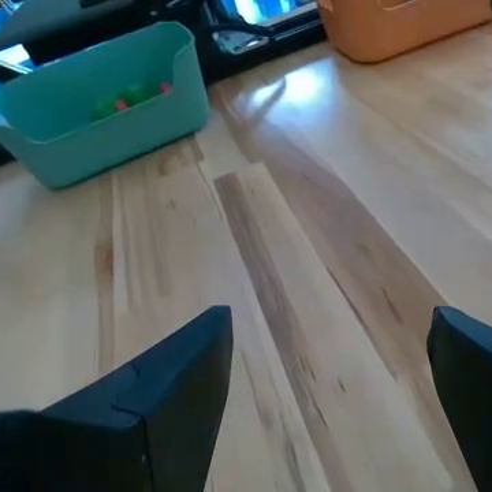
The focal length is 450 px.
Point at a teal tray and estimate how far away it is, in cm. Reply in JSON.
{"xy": [36, 115], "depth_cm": 47.1}
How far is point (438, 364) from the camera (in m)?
0.099
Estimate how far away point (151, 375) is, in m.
0.070
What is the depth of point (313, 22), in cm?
54.6
